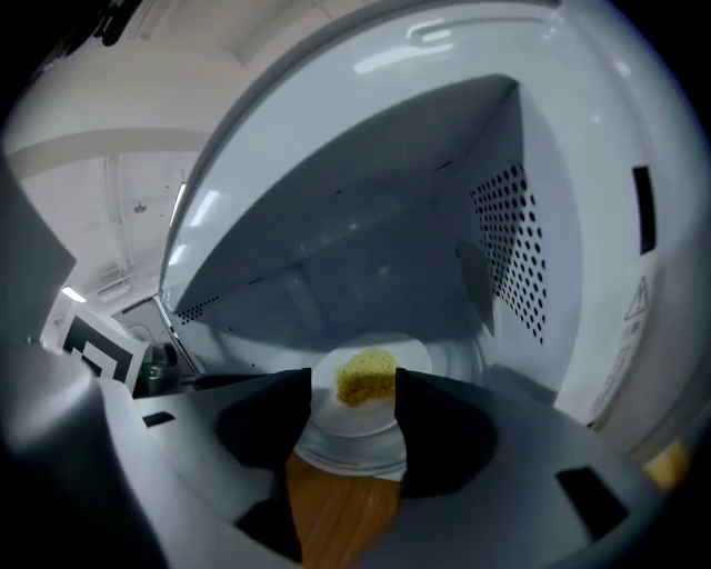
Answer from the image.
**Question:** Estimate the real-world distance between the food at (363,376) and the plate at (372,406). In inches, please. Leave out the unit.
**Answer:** 1.6

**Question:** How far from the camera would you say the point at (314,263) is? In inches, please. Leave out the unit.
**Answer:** 13.5

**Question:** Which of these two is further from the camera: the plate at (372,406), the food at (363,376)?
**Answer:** food

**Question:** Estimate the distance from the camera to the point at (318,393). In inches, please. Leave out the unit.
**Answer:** 7.2

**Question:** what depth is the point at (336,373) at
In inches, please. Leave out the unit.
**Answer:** 7.9

